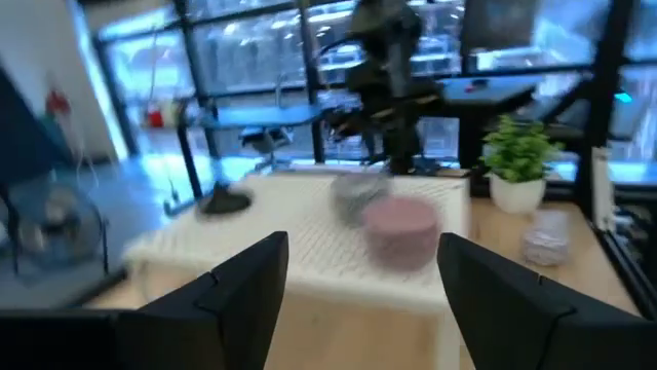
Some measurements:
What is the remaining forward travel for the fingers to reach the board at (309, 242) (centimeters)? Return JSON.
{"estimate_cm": 18.8}

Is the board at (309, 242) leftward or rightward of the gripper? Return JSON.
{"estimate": "left"}

